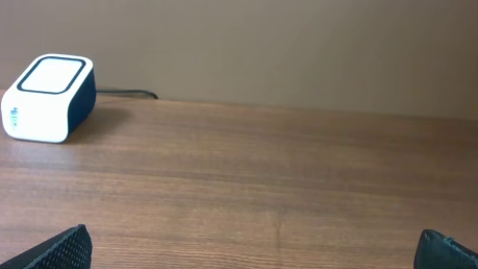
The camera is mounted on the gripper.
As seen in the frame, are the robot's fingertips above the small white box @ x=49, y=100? no
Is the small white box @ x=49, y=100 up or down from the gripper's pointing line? down
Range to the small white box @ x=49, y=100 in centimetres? 44.2
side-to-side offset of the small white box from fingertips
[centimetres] left 27.1
